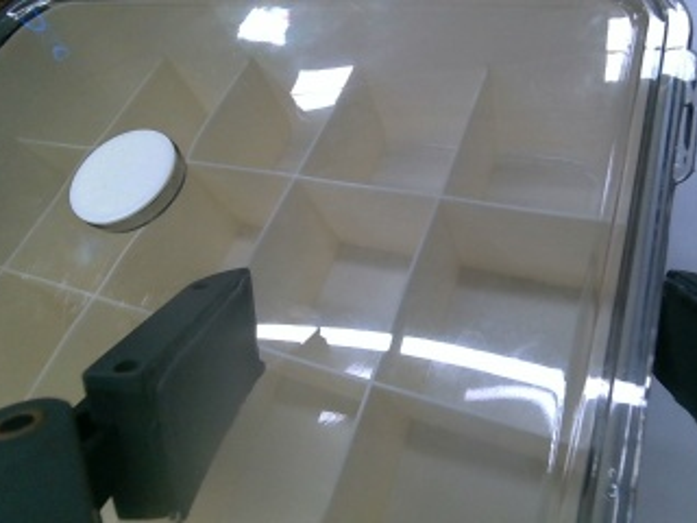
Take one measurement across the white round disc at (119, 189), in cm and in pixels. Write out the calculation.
Physical size ≈ 3.4 cm
Endpoints: (88, 221), (169, 139)
Size in the image = √((169 − 88)² + (221 − 139)²) = 115 px
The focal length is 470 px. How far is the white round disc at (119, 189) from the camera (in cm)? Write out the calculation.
Distance = focal length × physical size ÷ size in the image = 470 × 3.4 ÷ 115 = 13.9 cm
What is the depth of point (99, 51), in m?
0.25
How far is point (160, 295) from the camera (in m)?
0.20
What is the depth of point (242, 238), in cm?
22.8
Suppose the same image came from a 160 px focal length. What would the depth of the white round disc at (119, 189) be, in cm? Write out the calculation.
Distance = focal length × physical size ÷ size in the image = 160 × 3.4 ÷ 115 = 4.7 cm
